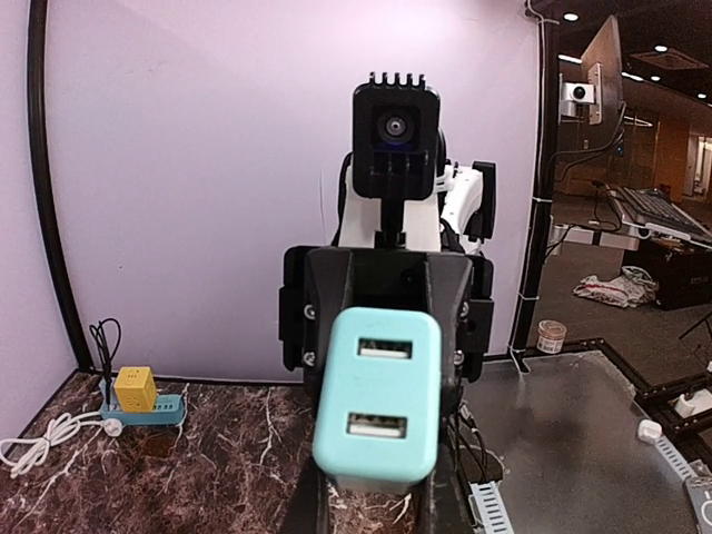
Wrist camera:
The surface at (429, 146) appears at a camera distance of 15 centimetres.
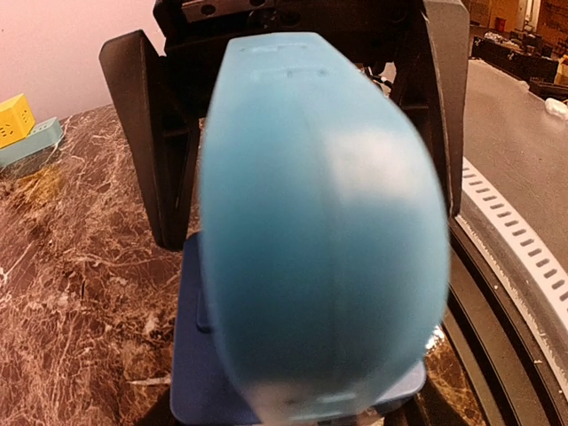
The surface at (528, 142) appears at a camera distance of 29 centimetres.
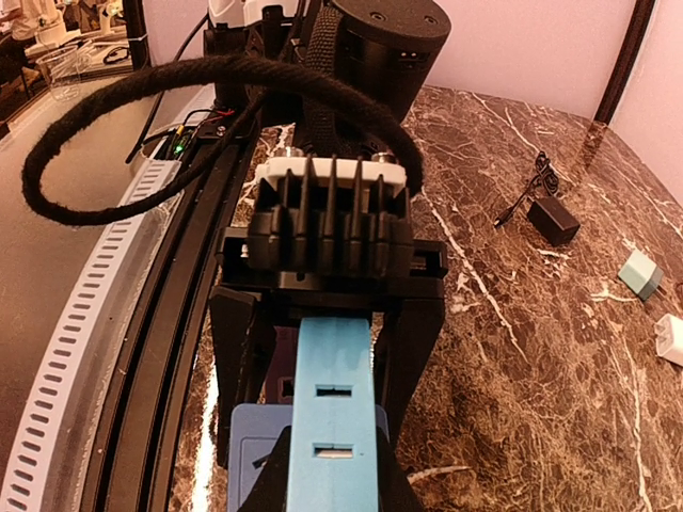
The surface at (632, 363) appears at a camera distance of 24 centimetres.
